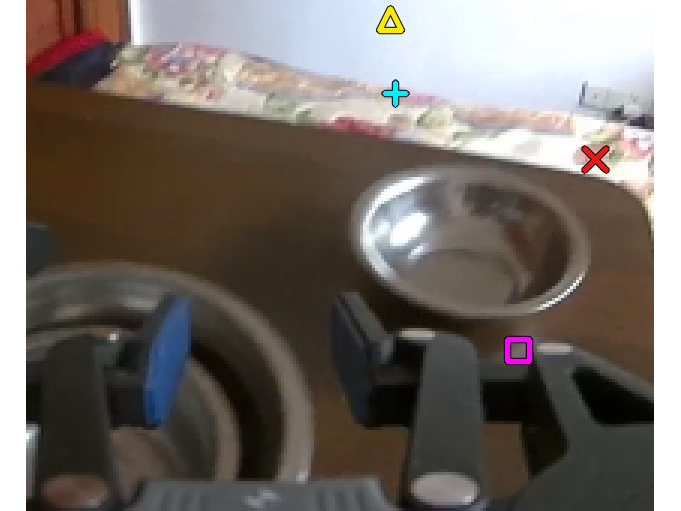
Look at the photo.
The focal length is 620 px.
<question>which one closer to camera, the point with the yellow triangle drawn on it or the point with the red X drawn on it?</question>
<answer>the point with the red X drawn on it</answer>
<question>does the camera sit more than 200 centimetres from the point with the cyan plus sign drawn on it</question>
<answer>no</answer>
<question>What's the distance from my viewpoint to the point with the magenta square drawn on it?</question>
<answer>around 31.5 centimetres</answer>
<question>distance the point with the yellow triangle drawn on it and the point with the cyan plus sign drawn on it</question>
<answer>around 76.8 centimetres</answer>
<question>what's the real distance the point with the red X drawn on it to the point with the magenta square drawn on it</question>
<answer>around 101.3 centimetres</answer>
